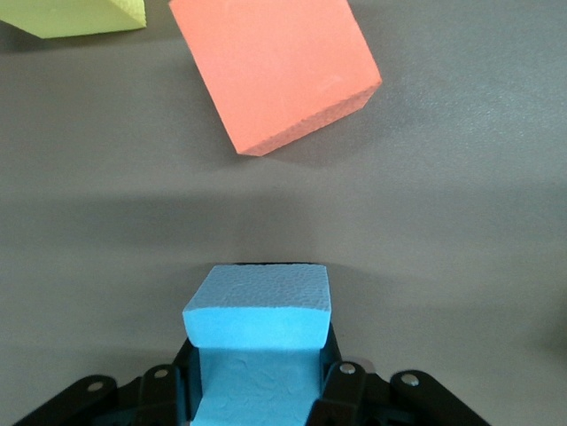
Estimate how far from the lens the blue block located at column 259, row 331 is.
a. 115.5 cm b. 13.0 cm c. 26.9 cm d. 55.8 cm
b
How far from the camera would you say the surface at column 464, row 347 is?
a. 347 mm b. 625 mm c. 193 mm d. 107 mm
c
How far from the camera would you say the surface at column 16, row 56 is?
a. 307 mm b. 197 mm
b
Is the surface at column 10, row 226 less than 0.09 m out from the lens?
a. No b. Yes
a
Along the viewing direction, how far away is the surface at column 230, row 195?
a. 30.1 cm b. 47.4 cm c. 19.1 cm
c
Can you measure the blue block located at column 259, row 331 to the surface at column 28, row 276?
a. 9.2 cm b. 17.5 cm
b
